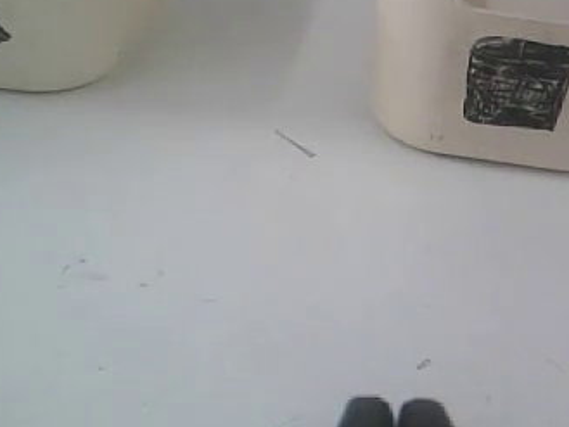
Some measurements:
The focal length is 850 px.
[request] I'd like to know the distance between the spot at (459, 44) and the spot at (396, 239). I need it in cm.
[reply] 10.9
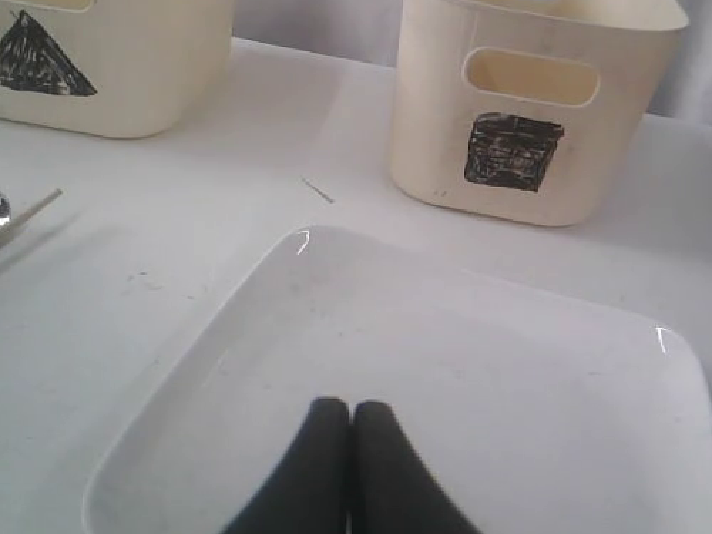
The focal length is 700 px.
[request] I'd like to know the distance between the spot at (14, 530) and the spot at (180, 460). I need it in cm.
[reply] 6.7
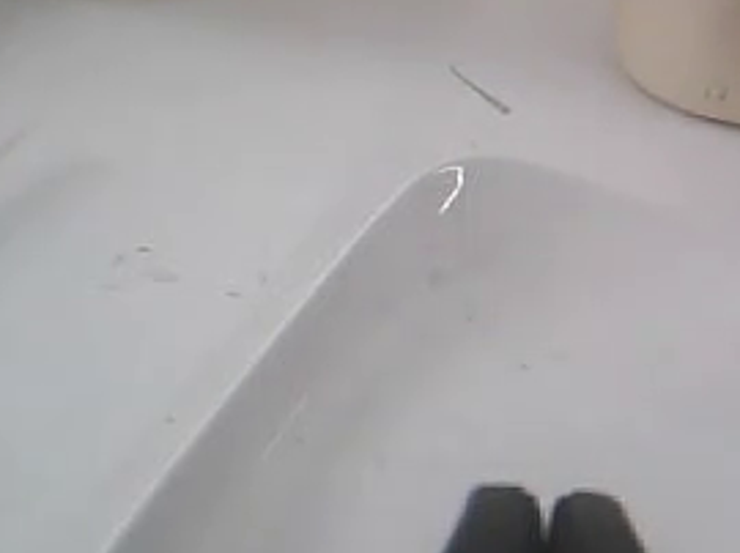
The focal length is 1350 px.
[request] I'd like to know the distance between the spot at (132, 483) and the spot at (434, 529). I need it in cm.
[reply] 7.6
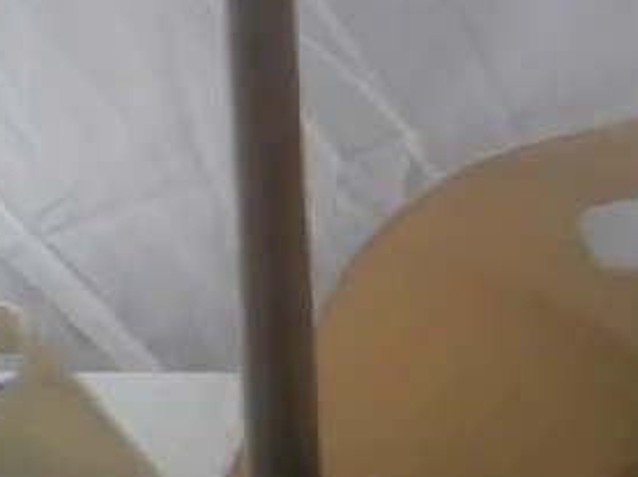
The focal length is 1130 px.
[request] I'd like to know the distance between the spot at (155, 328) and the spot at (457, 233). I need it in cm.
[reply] 47.7
